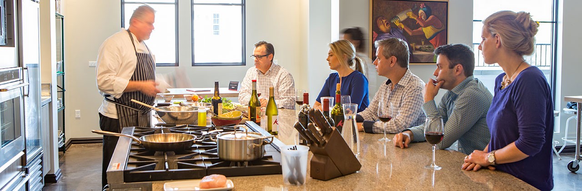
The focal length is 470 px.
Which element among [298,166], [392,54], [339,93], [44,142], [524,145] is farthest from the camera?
[44,142]

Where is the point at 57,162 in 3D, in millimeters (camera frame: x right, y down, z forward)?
(-2326, 670, 4664)

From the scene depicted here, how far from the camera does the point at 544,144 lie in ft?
6.02

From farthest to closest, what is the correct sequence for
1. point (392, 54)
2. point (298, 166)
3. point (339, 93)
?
point (392, 54) → point (339, 93) → point (298, 166)

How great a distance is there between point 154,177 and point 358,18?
4.36 metres

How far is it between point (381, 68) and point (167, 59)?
5.35 m

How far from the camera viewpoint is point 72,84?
279 inches

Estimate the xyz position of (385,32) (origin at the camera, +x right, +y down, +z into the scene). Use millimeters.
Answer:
(1130, -754, 5594)

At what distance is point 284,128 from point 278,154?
928mm

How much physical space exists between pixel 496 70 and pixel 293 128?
22.4 feet

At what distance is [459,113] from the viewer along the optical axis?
210 cm

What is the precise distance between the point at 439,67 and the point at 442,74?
2.0 inches

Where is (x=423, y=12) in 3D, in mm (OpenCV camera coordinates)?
(1611, -1003, 5680)

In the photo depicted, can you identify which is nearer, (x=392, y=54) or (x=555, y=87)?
(x=392, y=54)

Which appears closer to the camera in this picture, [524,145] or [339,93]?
[524,145]

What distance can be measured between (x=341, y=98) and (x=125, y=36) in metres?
1.60

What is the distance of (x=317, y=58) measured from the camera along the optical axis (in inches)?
279

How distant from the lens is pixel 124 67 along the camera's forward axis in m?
3.14

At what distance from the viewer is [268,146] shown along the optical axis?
1.95 metres

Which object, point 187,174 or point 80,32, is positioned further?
point 80,32

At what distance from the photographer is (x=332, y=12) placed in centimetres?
637

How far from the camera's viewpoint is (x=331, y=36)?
6973 millimetres

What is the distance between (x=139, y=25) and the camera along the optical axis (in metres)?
3.21
